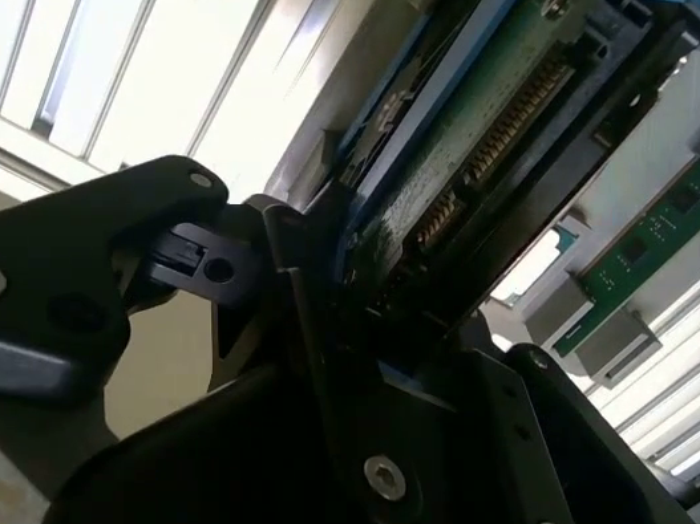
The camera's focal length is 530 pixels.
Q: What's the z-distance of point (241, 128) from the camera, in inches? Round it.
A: around 9in
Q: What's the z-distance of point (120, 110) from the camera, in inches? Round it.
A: around 9in
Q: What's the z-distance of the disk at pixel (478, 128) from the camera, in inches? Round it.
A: around 4in
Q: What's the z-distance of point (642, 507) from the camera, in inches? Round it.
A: around 3in
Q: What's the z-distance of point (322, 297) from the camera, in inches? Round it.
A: around 4in
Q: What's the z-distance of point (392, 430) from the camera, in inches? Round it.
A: around 3in
